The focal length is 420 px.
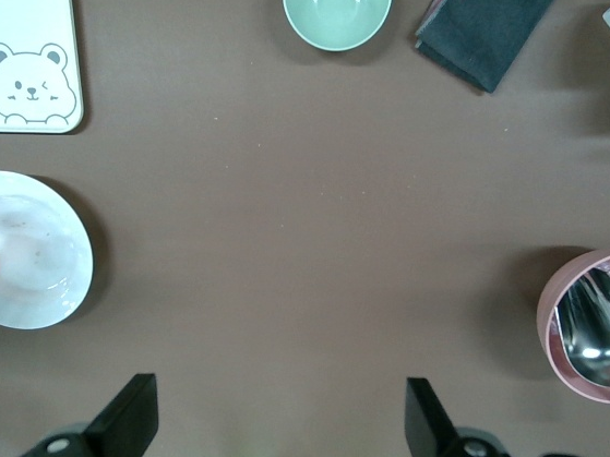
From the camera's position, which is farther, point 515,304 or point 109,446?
point 515,304

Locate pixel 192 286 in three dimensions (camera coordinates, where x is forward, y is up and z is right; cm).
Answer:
(60.8, -8.3, -16.1)

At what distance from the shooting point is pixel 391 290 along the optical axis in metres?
0.588

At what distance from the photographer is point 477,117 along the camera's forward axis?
20.82 inches

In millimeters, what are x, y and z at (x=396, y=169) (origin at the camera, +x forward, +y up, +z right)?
(551, 77, 120)

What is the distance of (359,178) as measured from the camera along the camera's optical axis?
0.557 metres

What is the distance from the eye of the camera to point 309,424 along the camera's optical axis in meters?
0.645

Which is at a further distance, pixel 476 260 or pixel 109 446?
pixel 476 260

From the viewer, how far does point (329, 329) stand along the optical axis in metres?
0.607

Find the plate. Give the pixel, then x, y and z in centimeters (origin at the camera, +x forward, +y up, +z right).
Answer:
(26, 269), at (61.3, -6.0, -40.3)

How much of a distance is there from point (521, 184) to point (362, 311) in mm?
271

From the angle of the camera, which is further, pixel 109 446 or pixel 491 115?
pixel 491 115

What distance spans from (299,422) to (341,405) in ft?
0.234

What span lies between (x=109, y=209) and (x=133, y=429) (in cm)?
51.7

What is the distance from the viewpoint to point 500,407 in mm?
615

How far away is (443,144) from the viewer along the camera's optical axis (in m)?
0.539

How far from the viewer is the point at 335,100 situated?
53.7 centimetres

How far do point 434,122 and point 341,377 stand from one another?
38.4 centimetres
